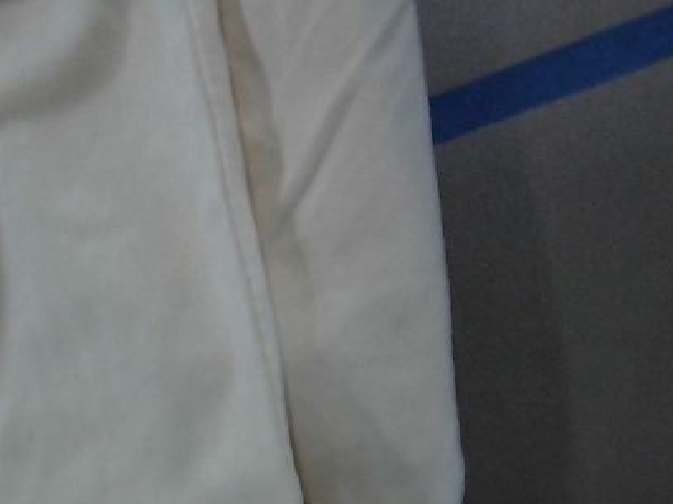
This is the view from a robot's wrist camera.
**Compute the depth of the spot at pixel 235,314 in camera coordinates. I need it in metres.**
0.165 m from the camera.

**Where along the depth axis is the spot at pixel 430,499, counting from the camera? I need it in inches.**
That's 6.2 in.

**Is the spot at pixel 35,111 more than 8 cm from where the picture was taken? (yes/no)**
Yes

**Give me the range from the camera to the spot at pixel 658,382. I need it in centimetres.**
Approximately 15.4 cm.

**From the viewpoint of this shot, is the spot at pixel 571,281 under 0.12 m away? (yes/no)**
No

